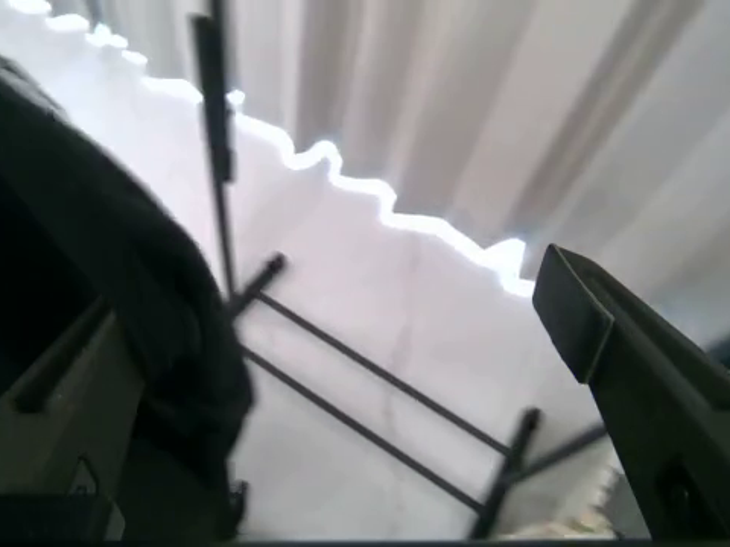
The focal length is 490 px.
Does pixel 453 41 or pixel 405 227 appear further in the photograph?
pixel 405 227

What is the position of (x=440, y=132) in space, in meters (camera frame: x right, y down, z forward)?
(0.160, -0.304, 1.081)

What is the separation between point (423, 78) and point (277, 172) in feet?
1.815

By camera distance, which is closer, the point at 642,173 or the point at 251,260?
the point at 642,173

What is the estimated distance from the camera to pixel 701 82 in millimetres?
812

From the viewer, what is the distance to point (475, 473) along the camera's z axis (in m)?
1.083

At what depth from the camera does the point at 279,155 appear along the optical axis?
1412 mm

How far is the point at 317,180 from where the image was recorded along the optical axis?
1.406 meters

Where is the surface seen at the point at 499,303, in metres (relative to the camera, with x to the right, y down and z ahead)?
(0.343, 0.076, 1.303)

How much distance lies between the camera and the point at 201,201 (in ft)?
4.344

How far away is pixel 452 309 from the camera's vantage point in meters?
1.275

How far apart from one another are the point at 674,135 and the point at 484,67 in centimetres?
34.5

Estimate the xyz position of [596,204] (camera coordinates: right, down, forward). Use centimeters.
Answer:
(46.5, -14.0, 103.7)

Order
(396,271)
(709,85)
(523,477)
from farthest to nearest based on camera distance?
(396,271), (523,477), (709,85)

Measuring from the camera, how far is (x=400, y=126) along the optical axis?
1126 mm

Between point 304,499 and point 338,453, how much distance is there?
0.379ft

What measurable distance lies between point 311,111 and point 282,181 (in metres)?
0.233

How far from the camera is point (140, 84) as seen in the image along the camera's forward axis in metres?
1.472

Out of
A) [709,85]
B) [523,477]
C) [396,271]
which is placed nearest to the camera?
[709,85]

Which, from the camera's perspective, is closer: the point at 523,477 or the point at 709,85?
the point at 709,85

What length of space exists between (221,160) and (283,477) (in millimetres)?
653

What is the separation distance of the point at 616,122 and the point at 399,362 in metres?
0.663

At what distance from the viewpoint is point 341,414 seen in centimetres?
110.2
